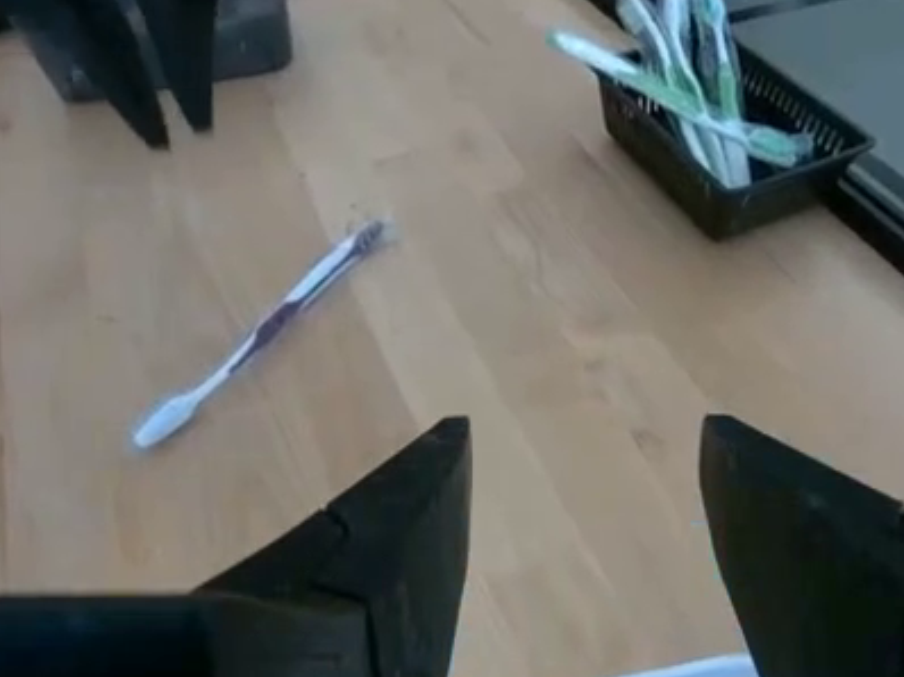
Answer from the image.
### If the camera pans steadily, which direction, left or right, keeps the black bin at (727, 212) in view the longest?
right

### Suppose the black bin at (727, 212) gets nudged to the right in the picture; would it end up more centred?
no

